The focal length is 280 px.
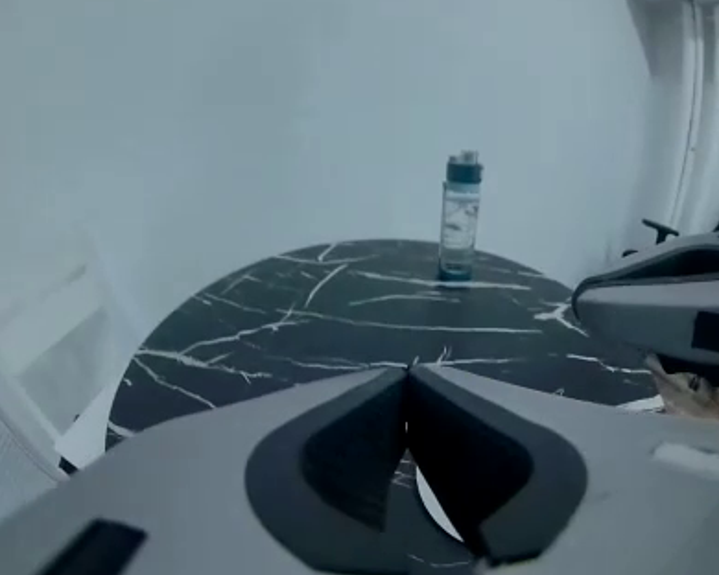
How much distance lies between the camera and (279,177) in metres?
0.715

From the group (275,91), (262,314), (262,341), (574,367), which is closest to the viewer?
(574,367)

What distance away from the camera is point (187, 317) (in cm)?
49.9

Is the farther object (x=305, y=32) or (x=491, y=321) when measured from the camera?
(x=305, y=32)

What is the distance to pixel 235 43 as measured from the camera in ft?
1.668

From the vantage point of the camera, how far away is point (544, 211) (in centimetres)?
105.4

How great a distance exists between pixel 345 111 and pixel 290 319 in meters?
0.568

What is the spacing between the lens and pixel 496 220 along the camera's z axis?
0.998 meters

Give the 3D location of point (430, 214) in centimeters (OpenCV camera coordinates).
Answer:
(24.0, -24.6, 90.3)

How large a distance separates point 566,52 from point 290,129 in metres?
1.184

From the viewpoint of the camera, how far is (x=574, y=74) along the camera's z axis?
0.747 meters

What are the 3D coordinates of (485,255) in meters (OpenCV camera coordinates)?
(0.327, -0.076, 0.672)

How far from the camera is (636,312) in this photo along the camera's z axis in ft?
0.274

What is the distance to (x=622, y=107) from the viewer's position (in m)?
0.892

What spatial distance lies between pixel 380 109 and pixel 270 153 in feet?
1.110

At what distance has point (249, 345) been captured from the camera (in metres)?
0.442

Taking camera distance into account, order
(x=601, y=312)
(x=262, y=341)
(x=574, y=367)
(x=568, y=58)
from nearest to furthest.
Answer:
(x=601, y=312) < (x=574, y=367) < (x=262, y=341) < (x=568, y=58)

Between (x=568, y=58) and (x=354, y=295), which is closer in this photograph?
(x=354, y=295)

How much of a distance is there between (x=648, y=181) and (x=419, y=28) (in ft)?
5.843

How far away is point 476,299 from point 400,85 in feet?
2.104

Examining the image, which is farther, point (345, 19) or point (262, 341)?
point (345, 19)

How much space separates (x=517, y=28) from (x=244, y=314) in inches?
48.31

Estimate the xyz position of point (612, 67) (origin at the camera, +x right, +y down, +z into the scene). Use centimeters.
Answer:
(127.2, -106.8, 75.7)
